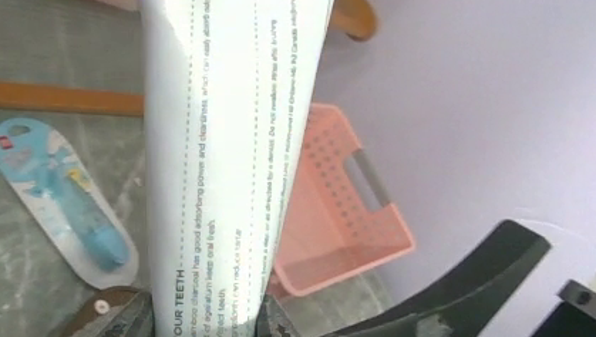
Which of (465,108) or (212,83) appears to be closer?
(212,83)

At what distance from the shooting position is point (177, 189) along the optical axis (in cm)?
11.9

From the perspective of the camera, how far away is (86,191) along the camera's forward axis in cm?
50.7

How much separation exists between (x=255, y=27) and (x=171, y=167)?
0.106 feet

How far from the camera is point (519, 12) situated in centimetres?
77.5

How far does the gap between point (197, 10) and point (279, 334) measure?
6.5 cm

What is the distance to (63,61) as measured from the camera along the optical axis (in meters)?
0.581

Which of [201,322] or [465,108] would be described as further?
[465,108]

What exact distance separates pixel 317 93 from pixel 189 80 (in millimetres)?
805

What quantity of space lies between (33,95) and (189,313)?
0.439 m

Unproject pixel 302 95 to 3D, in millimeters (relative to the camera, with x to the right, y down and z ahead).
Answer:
(0, -14, 127)

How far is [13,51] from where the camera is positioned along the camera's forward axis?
53.8cm

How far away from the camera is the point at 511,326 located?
796 millimetres

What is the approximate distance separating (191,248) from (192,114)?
26 mm

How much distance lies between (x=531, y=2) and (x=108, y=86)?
1.628ft

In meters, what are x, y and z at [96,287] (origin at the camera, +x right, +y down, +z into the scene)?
(-0.159, 0.093, 0.463)

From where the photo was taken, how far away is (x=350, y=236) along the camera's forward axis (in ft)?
2.613

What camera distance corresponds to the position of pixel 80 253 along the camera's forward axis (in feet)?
1.539

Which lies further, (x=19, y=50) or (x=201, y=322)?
(x=19, y=50)

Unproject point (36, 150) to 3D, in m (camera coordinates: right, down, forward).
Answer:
(-0.218, -0.016, 0.495)

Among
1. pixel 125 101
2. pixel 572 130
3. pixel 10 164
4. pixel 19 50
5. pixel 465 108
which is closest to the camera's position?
pixel 10 164

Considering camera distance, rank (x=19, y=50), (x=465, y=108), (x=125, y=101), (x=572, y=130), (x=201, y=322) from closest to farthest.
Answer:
(x=201, y=322)
(x=19, y=50)
(x=125, y=101)
(x=572, y=130)
(x=465, y=108)

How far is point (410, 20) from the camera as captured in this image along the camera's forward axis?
84.4 centimetres
